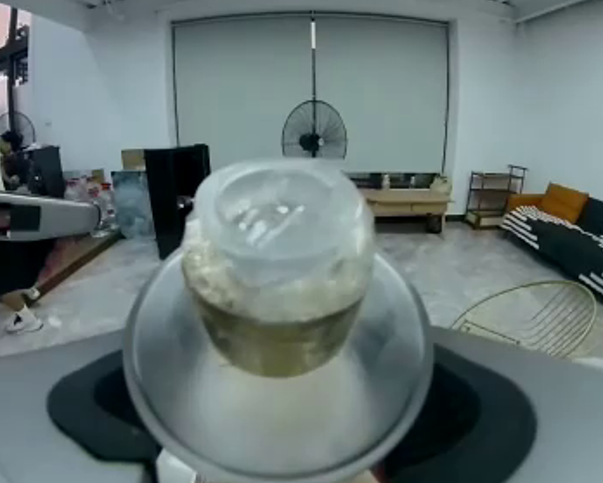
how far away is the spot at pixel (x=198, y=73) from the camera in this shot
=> It's roughly 102.4 inches from the lens.
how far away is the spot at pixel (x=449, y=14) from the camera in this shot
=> It's roughly 88.2 inches from the lens.
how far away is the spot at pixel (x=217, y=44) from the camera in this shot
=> It's roughly 97.2 inches from the lens.
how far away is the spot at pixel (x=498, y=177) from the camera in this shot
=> It's roughly 118.5 inches from the lens.
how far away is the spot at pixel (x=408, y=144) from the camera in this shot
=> It's roughly 120.9 inches from the lens.
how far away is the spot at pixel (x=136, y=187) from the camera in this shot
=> It's roughly 96.6 inches from the lens.
